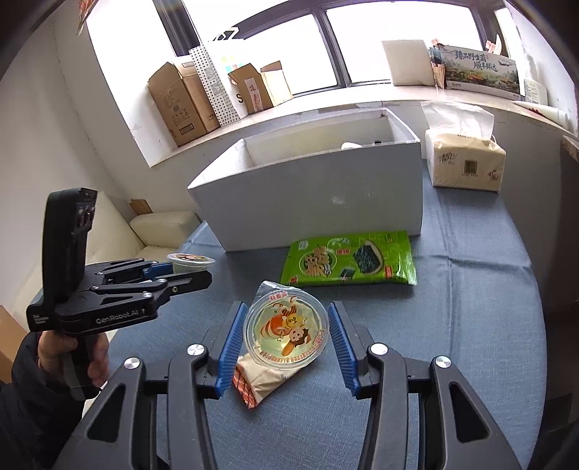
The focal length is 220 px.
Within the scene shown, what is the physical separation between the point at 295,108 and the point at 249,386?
609 mm

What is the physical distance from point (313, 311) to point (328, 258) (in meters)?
0.14

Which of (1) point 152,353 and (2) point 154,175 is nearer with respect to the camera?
(1) point 152,353

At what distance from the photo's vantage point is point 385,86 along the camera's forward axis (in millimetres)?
564

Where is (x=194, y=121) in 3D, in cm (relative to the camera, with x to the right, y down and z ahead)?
(-37.8, -53.6, 75.6)

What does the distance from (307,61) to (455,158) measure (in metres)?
0.89

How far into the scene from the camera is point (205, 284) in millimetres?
197

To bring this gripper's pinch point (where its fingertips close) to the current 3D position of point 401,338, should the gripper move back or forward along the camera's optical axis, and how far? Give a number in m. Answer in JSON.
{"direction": "forward", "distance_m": 0.036}

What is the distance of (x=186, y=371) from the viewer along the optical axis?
6.0 centimetres

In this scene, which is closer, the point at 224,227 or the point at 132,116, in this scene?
the point at 224,227

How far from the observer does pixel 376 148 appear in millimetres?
184

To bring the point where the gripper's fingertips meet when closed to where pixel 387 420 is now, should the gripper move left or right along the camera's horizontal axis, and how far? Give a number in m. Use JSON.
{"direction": "right", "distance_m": 0.025}

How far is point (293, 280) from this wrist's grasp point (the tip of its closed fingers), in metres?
0.11

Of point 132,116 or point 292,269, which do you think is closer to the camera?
point 292,269

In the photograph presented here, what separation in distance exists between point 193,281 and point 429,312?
220 mm

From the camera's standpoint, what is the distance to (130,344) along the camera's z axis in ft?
0.86

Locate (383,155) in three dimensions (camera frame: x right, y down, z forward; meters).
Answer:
(0.095, -0.092, 0.187)

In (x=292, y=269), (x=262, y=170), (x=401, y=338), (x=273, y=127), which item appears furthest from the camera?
(x=273, y=127)

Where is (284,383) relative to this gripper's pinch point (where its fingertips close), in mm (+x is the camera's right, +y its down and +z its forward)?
(-2, 81, 43)

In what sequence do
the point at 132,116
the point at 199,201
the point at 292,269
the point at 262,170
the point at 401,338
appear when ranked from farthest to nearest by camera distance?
the point at 132,116
the point at 199,201
the point at 292,269
the point at 262,170
the point at 401,338

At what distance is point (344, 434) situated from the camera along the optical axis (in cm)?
12.3

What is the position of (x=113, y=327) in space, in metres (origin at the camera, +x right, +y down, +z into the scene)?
(-0.119, 0.054, 0.113)

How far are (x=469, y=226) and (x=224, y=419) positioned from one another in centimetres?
35.6

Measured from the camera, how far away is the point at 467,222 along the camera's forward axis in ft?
0.73

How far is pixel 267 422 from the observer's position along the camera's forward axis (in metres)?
0.15

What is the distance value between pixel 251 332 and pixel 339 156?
17.7 cm

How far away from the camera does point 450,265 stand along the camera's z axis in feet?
0.63
